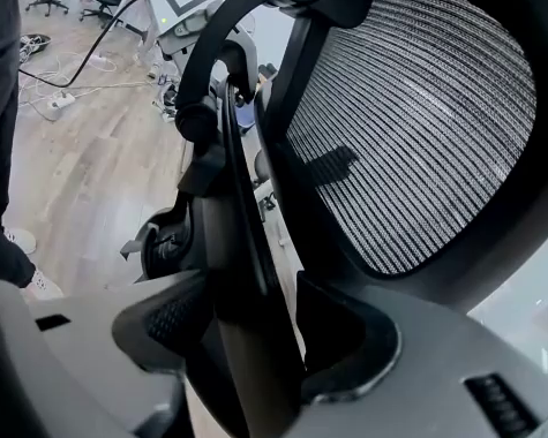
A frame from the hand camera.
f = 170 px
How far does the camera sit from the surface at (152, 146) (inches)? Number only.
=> 39.6
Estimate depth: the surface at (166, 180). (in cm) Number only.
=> 101.8
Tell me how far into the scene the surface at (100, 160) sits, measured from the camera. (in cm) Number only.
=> 68.4
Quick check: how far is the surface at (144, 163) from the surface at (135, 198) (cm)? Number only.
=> 28.4
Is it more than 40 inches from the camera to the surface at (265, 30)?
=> Yep
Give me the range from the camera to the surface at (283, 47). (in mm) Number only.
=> 2080
